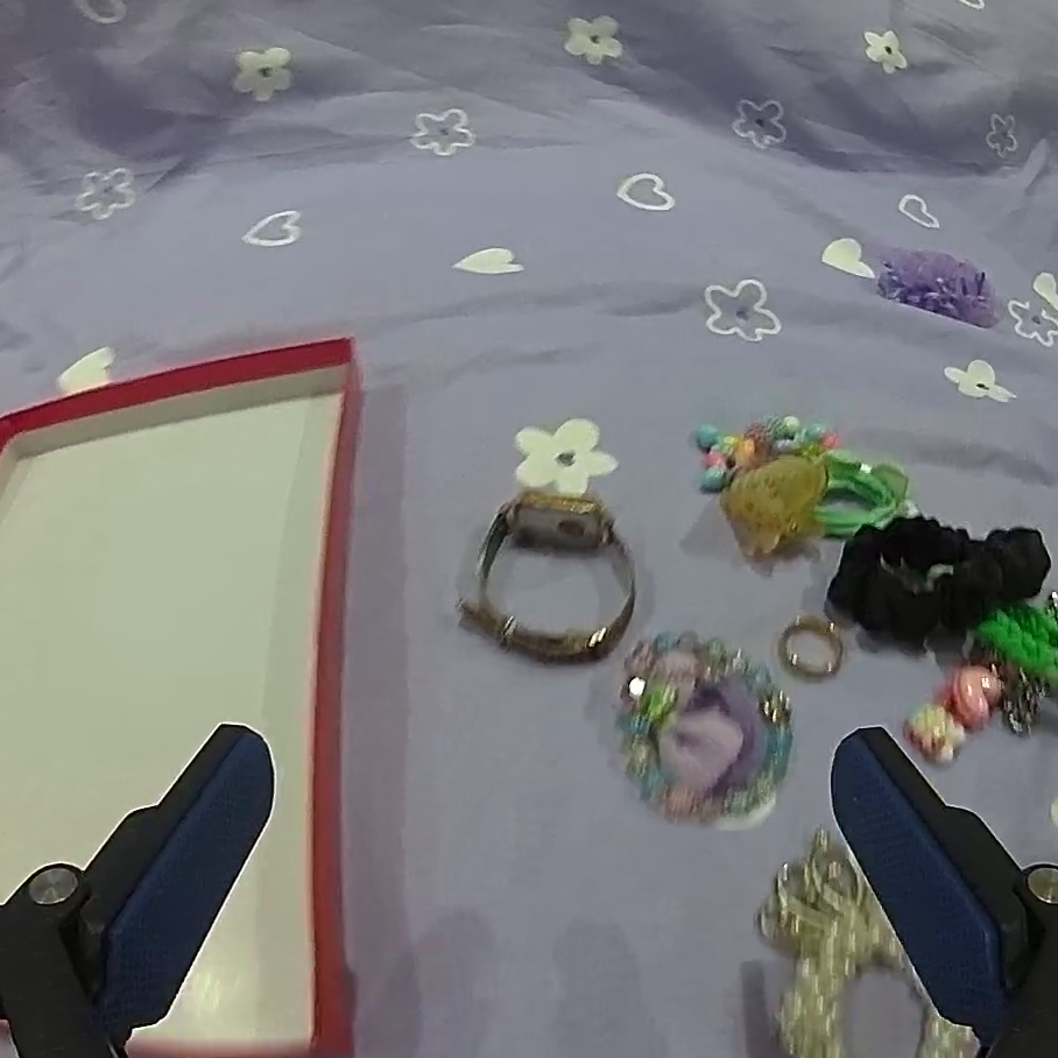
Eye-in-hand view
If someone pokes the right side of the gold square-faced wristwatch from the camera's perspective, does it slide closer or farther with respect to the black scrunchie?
Farther

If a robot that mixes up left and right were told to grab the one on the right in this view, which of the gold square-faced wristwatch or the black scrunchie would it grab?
The gold square-faced wristwatch

